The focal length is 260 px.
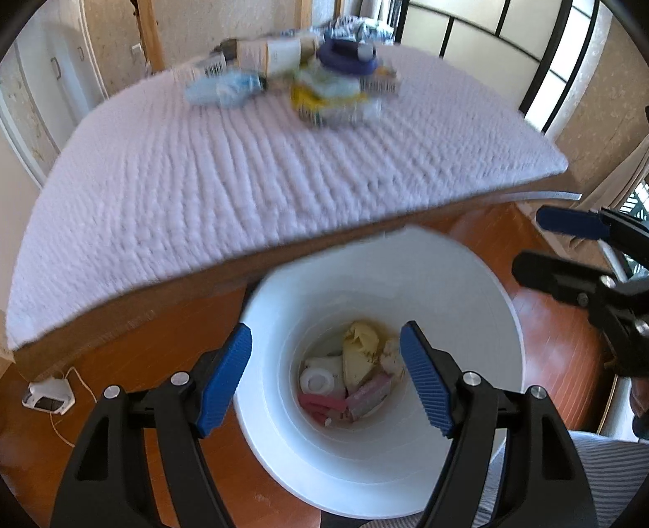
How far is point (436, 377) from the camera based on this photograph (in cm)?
7.4

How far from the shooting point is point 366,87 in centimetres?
21.3

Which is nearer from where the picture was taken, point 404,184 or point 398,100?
point 404,184

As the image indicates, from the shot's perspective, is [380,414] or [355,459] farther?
[380,414]

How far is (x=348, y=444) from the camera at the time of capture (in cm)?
27.6

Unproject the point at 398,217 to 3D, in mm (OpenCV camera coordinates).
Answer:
(44, -27, 144)

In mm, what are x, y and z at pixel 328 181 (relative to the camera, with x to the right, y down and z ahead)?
(3, -50, 150)

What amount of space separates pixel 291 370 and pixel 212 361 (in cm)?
27.7

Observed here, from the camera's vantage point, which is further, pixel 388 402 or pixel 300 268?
pixel 388 402

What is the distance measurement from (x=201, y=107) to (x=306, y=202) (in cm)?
17.6

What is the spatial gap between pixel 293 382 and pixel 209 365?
28.6 centimetres

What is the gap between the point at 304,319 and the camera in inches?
12.24

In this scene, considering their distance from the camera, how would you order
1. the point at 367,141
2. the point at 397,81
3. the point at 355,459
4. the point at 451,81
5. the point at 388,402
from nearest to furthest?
1. the point at 367,141
2. the point at 397,81
3. the point at 355,459
4. the point at 451,81
5. the point at 388,402

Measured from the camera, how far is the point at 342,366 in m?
0.38

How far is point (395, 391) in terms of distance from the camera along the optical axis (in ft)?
1.25

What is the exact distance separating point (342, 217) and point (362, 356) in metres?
0.28

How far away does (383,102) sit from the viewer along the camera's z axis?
21.1 centimetres

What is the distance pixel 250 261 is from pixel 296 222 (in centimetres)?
3.2

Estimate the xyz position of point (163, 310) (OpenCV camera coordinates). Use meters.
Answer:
(-0.084, 0.024, 0.112)

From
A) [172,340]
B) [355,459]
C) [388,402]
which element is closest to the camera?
[355,459]

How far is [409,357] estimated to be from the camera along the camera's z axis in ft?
0.33

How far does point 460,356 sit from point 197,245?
308 mm

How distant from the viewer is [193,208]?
5.30 inches
